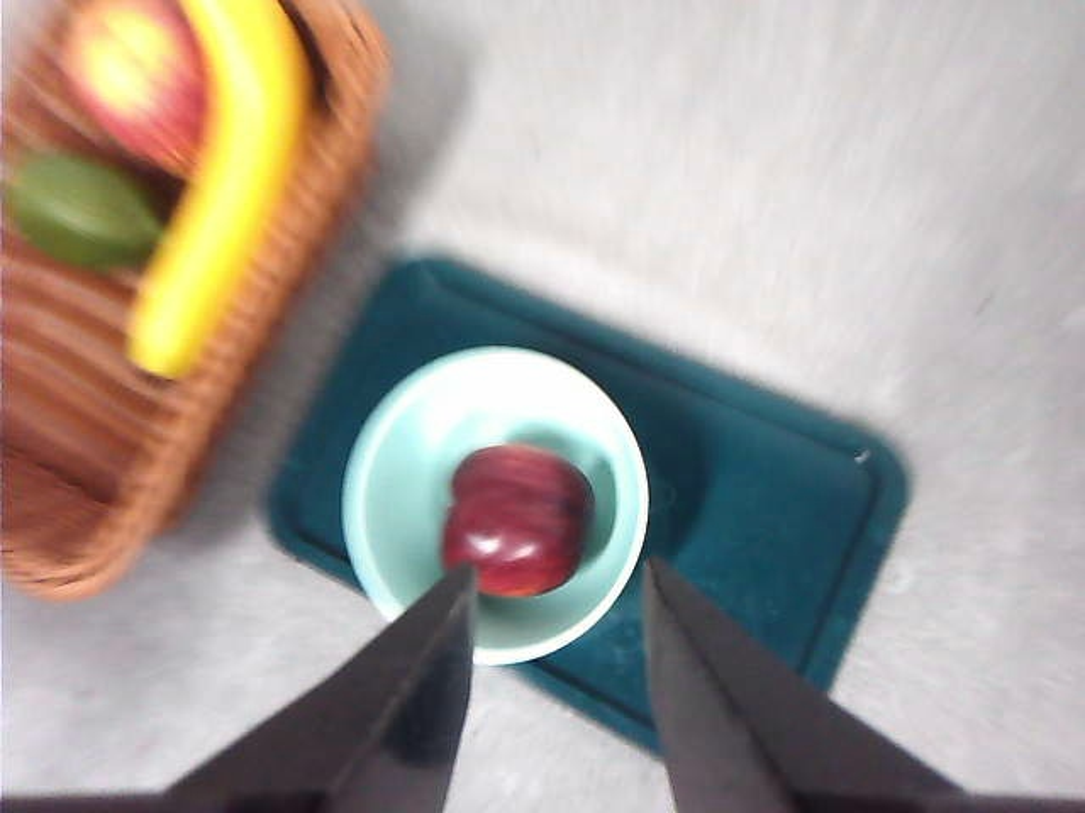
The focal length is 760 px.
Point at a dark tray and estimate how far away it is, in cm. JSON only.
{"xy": [765, 508], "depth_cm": 33.3}
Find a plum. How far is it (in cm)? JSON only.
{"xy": [517, 520], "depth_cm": 30.0}
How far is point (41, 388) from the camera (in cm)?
39.9
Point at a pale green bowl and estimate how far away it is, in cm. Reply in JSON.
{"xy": [394, 459], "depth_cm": 32.8}
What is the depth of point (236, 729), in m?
0.356
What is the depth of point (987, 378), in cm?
33.3
